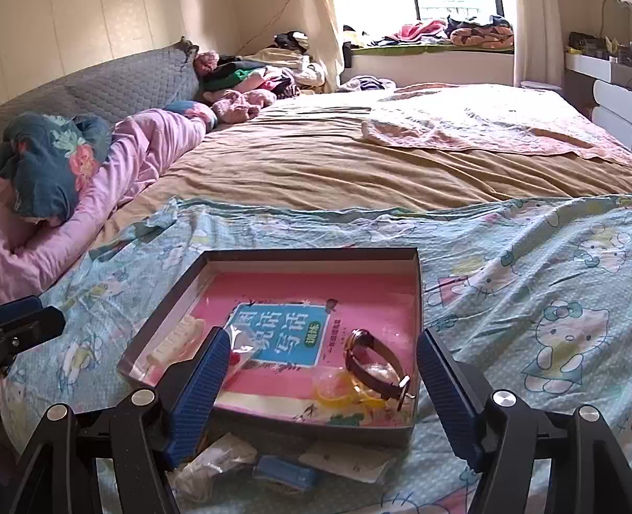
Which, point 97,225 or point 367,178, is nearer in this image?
point 367,178

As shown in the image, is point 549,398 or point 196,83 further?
point 196,83

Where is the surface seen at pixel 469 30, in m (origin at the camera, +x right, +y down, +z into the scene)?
(1.257, -1.872, 1.943)

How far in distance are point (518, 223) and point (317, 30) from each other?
97.56 inches

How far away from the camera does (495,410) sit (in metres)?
0.069

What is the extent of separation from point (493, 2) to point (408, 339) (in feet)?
11.588

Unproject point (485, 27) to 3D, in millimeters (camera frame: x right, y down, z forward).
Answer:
(1387, -1886, 1860)

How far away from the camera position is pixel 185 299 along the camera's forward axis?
40.8 centimetres

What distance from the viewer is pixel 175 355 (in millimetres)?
301

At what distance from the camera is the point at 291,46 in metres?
2.277

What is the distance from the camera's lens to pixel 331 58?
2199 millimetres

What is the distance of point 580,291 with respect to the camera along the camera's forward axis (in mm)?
275

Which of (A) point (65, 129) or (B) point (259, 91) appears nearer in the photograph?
(A) point (65, 129)

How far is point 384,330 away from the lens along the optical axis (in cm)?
32.1

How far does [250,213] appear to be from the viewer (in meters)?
0.606

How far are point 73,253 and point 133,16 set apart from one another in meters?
1.955

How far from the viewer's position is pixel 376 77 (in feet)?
8.007

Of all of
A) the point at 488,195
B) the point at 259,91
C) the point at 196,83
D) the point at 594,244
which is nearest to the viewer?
the point at 594,244

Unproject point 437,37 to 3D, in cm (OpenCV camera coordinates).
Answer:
(105.7, -191.9, 218.8)

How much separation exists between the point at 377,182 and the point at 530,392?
0.483 m

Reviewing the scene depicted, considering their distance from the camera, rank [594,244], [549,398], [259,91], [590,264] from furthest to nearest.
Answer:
[259,91]
[594,244]
[590,264]
[549,398]

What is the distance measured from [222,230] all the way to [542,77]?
2721 millimetres

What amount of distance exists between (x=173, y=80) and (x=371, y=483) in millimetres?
2209
